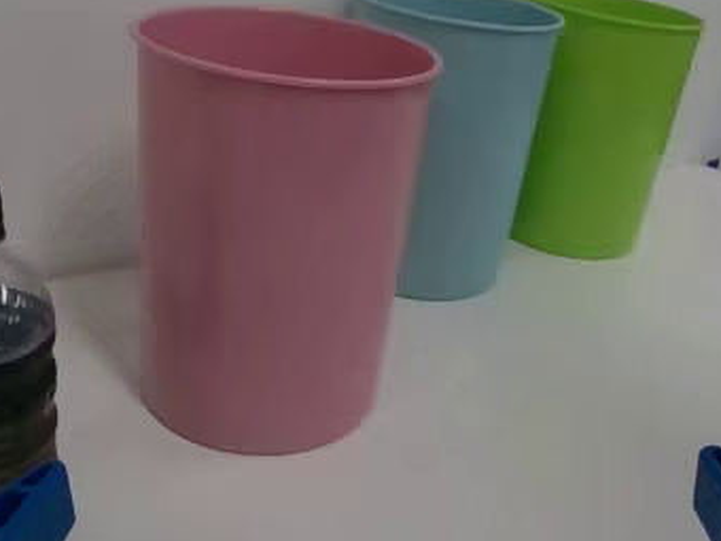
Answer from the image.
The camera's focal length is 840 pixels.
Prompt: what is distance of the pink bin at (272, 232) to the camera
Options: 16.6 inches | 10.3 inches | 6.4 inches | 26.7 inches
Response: 16.6 inches

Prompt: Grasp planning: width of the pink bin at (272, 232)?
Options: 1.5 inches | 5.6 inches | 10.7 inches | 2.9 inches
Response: 5.6 inches

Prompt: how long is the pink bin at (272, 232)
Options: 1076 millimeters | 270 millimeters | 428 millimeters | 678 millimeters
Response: 270 millimeters

